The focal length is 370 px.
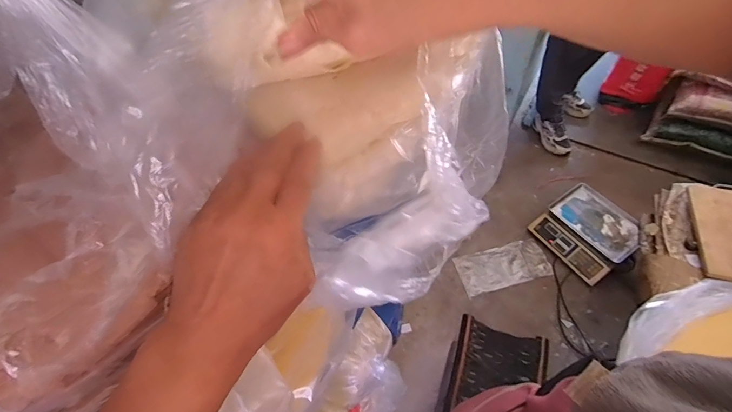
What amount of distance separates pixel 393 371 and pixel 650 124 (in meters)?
1.776

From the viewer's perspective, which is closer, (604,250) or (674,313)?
(674,313)

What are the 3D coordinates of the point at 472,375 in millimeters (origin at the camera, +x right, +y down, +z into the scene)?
(305, 487, 1061)

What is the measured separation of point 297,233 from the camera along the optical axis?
0.212 m

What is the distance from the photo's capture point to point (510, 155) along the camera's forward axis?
1.812 meters

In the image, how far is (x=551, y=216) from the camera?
1.606 meters

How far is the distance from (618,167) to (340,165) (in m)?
2.116

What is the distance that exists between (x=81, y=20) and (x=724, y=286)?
1.335 metres

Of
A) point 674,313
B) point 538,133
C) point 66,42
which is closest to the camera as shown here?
point 66,42

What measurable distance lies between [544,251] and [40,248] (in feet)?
5.620

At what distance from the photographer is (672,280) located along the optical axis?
100.7 centimetres

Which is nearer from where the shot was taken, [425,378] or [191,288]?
[191,288]

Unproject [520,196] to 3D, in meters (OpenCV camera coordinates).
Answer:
(0.778, -0.048, 1.862)

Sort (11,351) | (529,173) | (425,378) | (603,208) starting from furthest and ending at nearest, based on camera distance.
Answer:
(529,173), (603,208), (425,378), (11,351)

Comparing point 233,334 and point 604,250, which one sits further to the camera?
point 604,250

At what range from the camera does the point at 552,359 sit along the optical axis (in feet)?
4.470

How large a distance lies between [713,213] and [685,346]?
42.5 centimetres

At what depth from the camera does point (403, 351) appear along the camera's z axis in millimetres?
1372

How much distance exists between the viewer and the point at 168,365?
0.586ft

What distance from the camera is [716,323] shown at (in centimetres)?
88.1

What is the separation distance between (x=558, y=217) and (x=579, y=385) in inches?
59.98

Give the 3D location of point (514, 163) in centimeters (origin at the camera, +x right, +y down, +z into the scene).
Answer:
(73.7, -21.0, 182.8)

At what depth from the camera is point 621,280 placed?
154.8 centimetres
